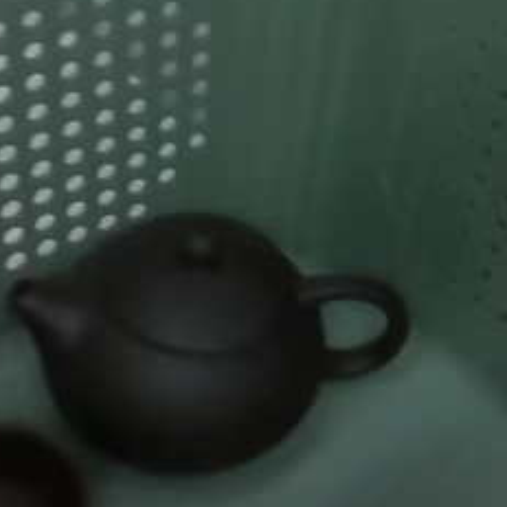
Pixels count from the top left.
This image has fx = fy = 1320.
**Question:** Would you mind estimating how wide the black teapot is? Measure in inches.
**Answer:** Close to 3.2 inches.

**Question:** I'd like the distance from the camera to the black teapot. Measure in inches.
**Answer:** About 14.0 inches.

